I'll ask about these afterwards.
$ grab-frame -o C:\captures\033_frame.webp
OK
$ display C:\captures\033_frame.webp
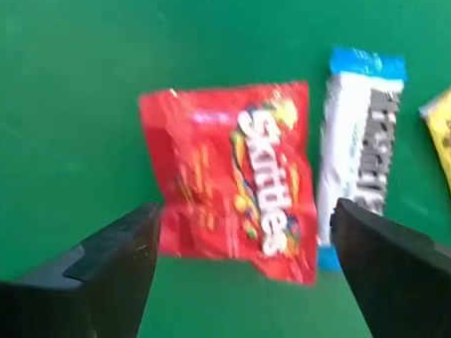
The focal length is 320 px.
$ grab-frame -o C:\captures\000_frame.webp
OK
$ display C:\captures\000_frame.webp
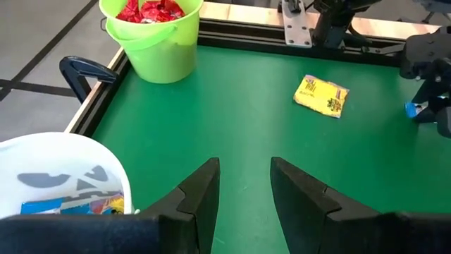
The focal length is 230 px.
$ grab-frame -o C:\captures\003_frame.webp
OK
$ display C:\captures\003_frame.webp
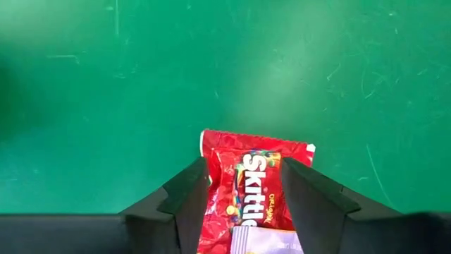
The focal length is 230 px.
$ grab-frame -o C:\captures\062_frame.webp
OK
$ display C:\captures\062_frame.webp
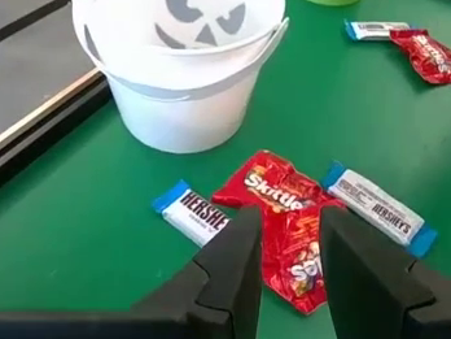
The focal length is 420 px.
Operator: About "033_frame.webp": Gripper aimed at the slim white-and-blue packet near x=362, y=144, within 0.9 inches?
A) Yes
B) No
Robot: B) No
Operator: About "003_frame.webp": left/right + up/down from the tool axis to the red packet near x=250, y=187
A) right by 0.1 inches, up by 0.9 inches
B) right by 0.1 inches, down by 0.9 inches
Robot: B) right by 0.1 inches, down by 0.9 inches
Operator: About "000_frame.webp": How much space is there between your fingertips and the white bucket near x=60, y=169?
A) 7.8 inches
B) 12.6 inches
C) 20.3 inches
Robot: A) 7.8 inches
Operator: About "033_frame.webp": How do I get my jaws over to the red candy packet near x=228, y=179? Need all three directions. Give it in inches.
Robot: Left by 0.3 inches, up by 0.1 inches, forward by 0.8 inches.
